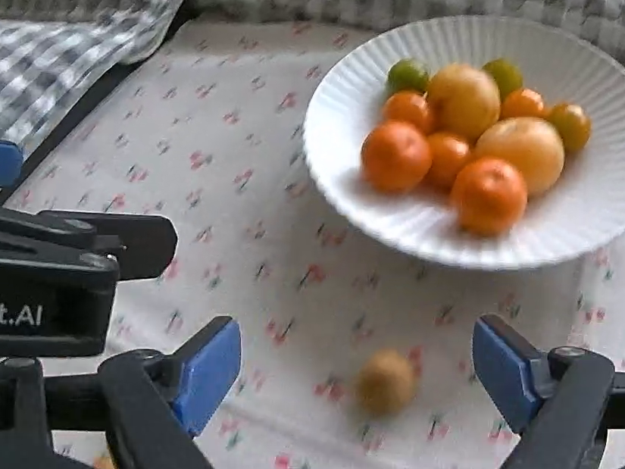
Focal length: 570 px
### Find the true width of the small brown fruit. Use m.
approx. 0.028 meters

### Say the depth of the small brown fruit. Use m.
approx. 0.245 meters

